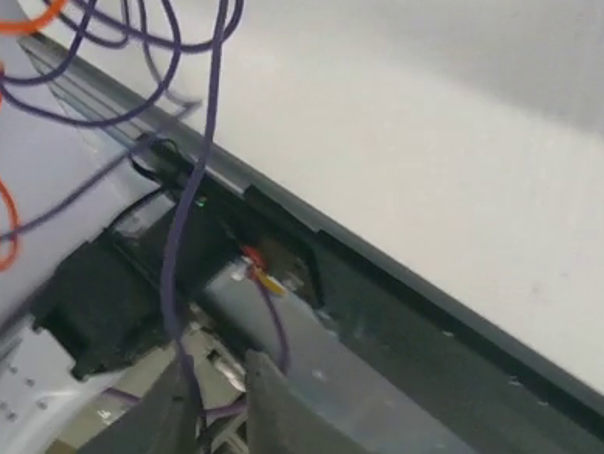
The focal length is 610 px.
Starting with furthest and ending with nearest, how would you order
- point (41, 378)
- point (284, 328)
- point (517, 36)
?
1. point (284, 328)
2. point (41, 378)
3. point (517, 36)

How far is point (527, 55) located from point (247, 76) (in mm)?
154

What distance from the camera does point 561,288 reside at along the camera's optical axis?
22.7 cm

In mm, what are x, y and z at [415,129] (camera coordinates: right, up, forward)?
(39, 34, 227)

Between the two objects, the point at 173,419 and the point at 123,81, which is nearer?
the point at 173,419

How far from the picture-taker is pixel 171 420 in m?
0.09

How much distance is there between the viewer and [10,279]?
71.7cm

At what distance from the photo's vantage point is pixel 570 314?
23.3 cm

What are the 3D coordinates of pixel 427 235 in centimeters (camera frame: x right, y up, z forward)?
(5.4, -0.4, 27.2)

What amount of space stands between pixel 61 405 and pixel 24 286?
0.41 metres

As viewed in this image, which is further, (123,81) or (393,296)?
(123,81)

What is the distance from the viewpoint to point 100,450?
81 mm

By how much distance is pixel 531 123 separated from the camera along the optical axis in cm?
18.5

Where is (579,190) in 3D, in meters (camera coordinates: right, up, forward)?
(0.080, 0.010, 0.188)

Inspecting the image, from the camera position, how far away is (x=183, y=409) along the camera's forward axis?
99mm

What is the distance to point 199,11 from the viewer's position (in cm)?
28.6

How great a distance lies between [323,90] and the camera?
25.5 cm

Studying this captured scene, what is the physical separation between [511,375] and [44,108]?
0.56 metres

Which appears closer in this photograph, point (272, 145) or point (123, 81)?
point (272, 145)

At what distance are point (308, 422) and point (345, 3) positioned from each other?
15.4 cm

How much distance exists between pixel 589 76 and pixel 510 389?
0.19 m

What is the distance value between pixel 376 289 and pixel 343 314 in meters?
0.08

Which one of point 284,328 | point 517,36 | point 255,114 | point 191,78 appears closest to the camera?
point 517,36
